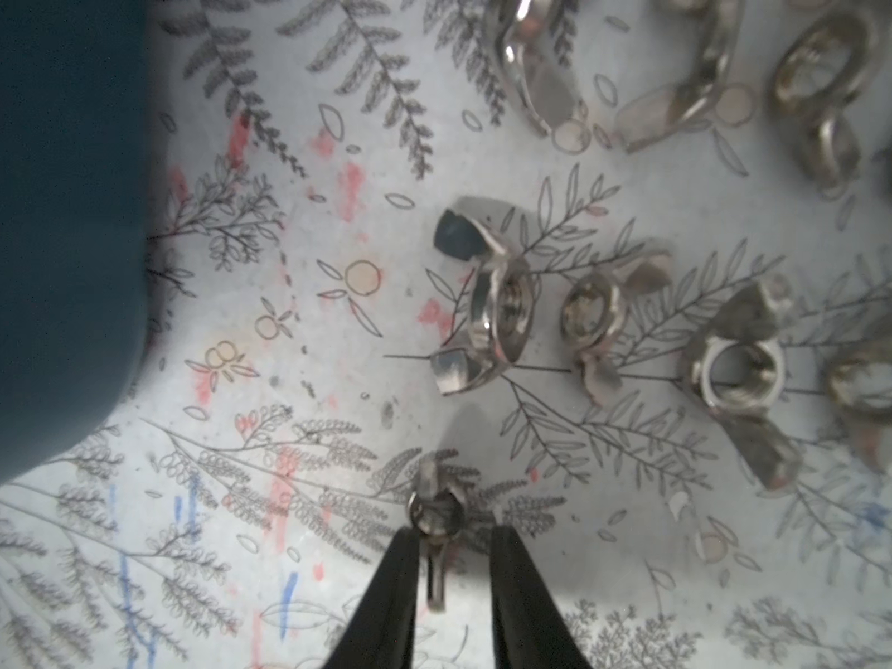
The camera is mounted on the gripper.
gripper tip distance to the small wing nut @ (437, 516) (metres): 0.009
